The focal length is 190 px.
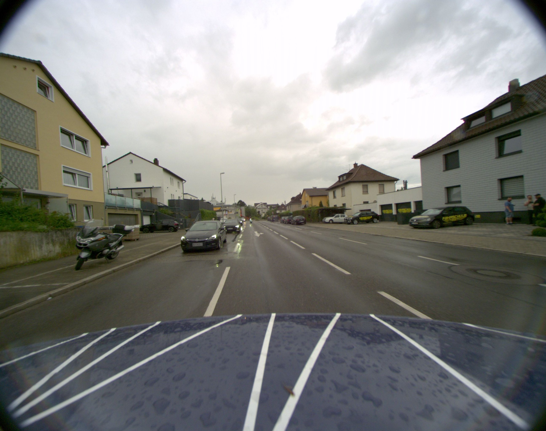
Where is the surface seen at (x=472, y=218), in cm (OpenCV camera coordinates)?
(1397, 9, 1353)

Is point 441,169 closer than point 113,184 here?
Yes

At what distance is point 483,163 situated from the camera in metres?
13.7

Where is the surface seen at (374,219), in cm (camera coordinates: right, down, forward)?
(1222, 20, 2333)

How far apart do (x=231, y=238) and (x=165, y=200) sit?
2009 centimetres

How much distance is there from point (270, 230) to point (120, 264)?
15.8 meters

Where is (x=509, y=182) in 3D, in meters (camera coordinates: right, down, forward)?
(15.59, -2.29, 12.71)

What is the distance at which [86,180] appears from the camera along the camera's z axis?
15890mm

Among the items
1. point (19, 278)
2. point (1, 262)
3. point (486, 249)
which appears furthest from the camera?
point (486, 249)

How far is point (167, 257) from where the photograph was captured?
29.2 ft

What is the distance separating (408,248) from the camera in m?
8.62

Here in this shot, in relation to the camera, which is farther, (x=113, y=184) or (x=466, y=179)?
(x=113, y=184)

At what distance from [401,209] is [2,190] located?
94.7 ft

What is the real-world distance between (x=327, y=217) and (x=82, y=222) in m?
27.2

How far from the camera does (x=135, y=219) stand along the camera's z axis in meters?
22.5

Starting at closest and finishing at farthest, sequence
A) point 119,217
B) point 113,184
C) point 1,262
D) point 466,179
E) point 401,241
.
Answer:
point 1,262
point 401,241
point 466,179
point 119,217
point 113,184

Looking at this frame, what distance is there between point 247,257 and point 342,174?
1290 inches

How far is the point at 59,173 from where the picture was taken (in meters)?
13.3

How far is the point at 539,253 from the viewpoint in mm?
6533

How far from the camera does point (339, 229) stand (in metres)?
20.2

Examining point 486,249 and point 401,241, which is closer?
point 486,249

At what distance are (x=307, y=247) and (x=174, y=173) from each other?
30674 mm

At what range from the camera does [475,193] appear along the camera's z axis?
1432 centimetres
